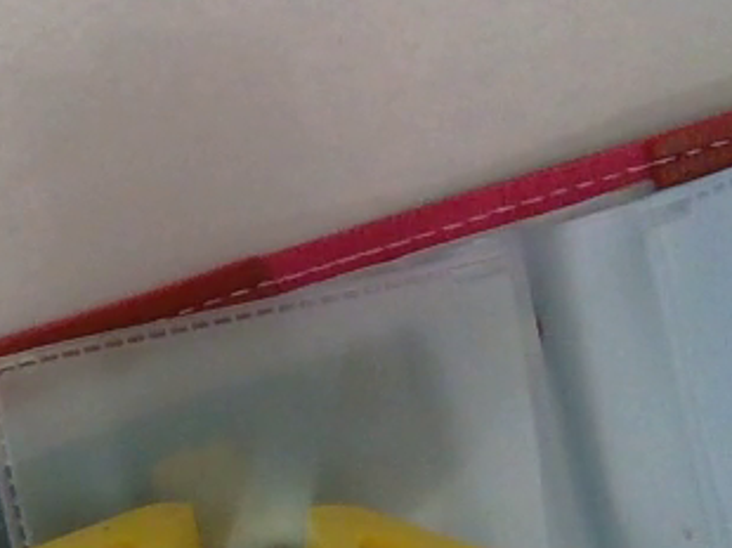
Question: Estimate the distance from the camera to pixel (15, 31). Reply in plain English.
Answer: The distance from the camera to pixel (15, 31) comes out to 3.6 inches.

Question: Estimate the distance from the camera to pixel (315, 216). Reply in plain English.
Answer: The distance from the camera to pixel (315, 216) comes out to 4.0 inches.

Question: Estimate the distance from the camera to pixel (348, 135). Reply in plain English.
Answer: The distance from the camera to pixel (348, 135) comes out to 3.9 inches.

Question: Estimate the distance from the camera to pixel (201, 57). Reply in plain English.
Answer: The distance from the camera to pixel (201, 57) comes out to 3.8 inches.

Question: Estimate the distance from the camera to pixel (60, 350). Reply in plain English.
Answer: The distance from the camera to pixel (60, 350) comes out to 3.7 inches.

Question: Estimate the distance from the camera to pixel (97, 317). Reply in plain English.
Answer: The distance from the camera to pixel (97, 317) comes out to 3.8 inches.

